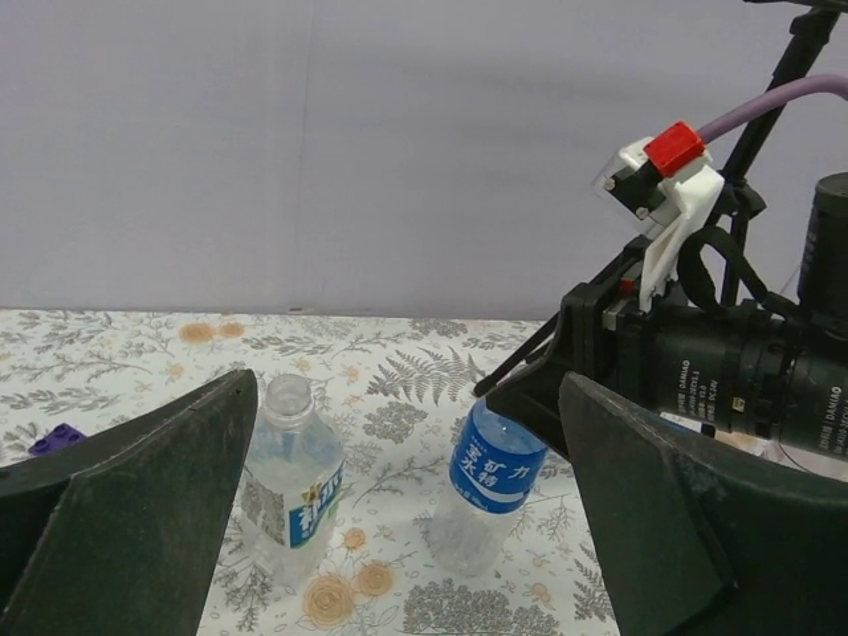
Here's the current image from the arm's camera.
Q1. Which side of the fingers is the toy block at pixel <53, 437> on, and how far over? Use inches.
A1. Left: 11.0 in

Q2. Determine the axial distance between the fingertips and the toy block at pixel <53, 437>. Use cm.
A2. 10.4 cm

